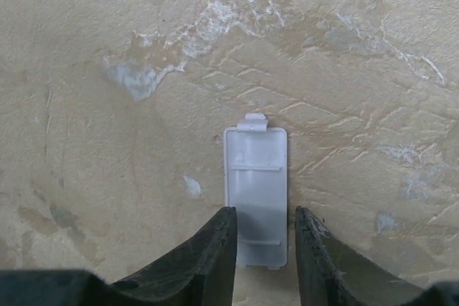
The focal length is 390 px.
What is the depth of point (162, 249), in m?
0.16
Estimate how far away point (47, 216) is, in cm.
16.8
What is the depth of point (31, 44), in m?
0.15
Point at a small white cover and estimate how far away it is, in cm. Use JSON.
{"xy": [253, 143], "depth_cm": 14.8}
